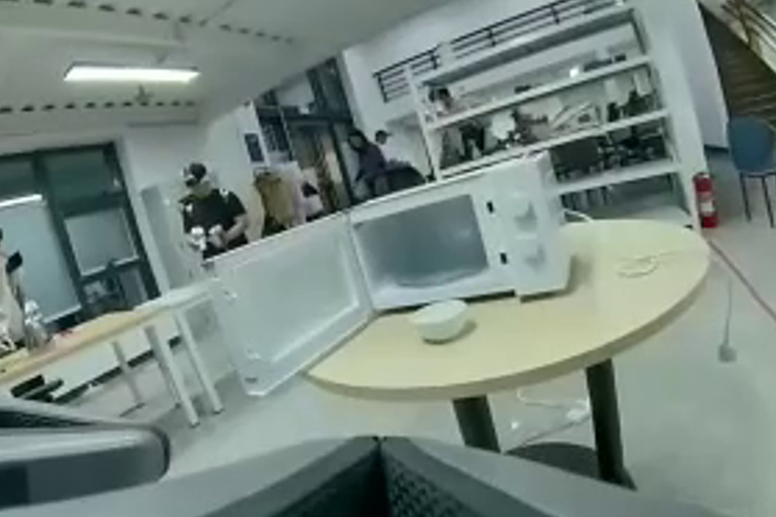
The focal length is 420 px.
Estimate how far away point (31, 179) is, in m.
3.610
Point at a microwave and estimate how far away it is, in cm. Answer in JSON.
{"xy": [477, 234], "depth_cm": 84.0}
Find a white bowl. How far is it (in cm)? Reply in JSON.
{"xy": [438, 323], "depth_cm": 69.8}
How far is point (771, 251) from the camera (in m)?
2.091
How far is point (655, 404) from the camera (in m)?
1.349
